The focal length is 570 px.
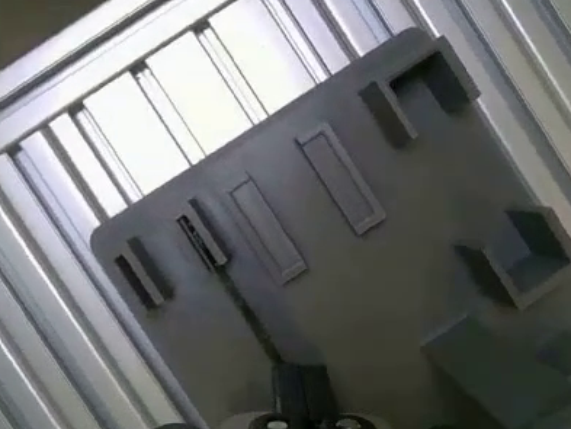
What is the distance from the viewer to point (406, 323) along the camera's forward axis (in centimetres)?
30.3

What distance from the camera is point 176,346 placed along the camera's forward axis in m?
0.297

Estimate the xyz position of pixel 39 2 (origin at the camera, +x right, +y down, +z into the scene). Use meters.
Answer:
(-0.506, -0.437, 1.140)

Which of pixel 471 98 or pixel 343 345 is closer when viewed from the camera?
pixel 471 98

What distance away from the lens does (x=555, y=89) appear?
313 mm

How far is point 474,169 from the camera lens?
0.302m

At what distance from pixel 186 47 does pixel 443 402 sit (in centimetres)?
23.2

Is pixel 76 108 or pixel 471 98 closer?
pixel 471 98

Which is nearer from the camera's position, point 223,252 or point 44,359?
point 223,252

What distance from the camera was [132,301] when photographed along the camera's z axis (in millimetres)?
280

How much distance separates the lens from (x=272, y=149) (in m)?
0.295

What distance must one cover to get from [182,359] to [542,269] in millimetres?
185

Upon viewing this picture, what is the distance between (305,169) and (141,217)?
89mm

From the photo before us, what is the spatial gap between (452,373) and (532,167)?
0.126 metres

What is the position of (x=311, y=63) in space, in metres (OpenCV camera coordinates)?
(0.014, -0.080, 0.304)

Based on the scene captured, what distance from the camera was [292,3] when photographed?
30.2cm

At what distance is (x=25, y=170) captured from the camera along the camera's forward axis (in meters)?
0.301

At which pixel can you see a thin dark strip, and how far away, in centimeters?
(259,330), 29.9 centimeters
